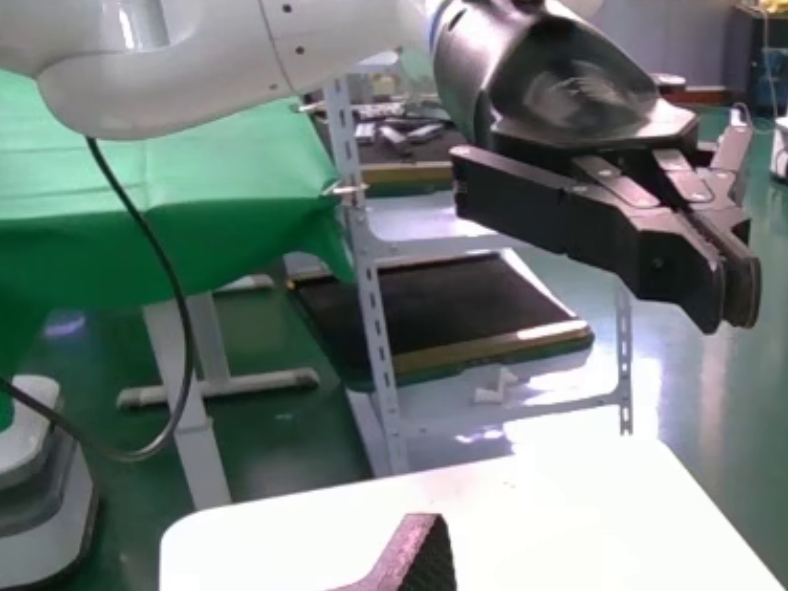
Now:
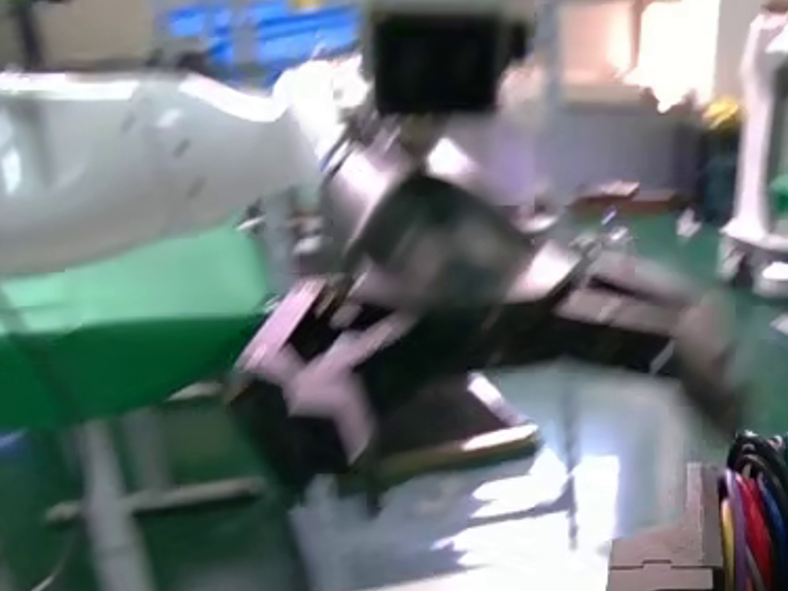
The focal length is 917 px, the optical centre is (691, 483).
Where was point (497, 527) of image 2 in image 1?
[551, 417]
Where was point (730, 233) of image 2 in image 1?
[785, 126]
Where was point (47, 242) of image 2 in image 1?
[162, 100]
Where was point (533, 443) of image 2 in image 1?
[588, 335]
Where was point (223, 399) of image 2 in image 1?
[277, 291]
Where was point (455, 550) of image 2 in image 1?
[508, 438]
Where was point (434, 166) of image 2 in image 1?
[557, 14]
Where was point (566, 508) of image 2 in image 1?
[619, 401]
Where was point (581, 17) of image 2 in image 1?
out of view
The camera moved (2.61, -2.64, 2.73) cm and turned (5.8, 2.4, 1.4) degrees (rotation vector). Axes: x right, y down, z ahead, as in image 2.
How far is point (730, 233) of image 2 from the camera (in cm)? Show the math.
Same point in image 1: (785, 126)
Lens distortion: small
Corrected for the turn = (785, 126) rotated by (-5.8, -2.4, -1.4) degrees = (737, 228)
Disparity in x = 737 - 730 = 7 px, too small to triangulate
Depth by eye ≈ 409.3 cm
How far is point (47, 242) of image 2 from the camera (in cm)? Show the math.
Same point in image 1: (162, 100)
Lens distortion: too large to triangulate
Depth by eye ≈ 51.1 cm
